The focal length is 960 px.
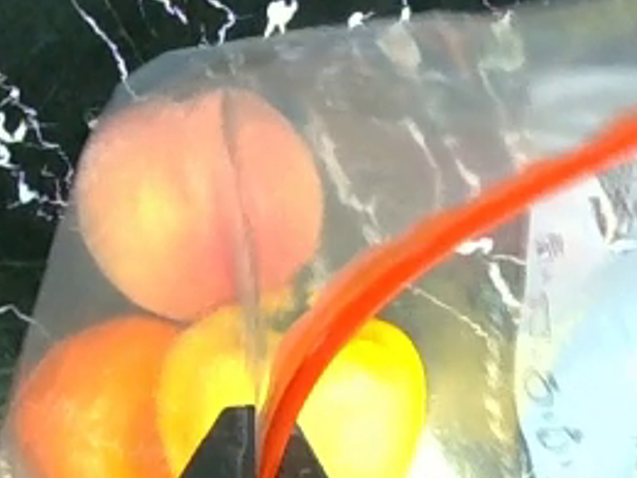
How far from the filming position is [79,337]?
1.175ft

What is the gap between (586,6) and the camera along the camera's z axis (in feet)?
1.29

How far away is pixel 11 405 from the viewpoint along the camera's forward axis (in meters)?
0.36

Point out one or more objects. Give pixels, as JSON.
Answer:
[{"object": "zipper", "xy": [569, 165]}, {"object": "bag", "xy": [594, 427]}]

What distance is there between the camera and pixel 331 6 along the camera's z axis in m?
0.38

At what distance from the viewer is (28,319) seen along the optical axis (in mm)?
360

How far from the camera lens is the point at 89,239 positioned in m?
0.36

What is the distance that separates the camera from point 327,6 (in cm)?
37.8

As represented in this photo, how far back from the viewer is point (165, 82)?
1.214ft
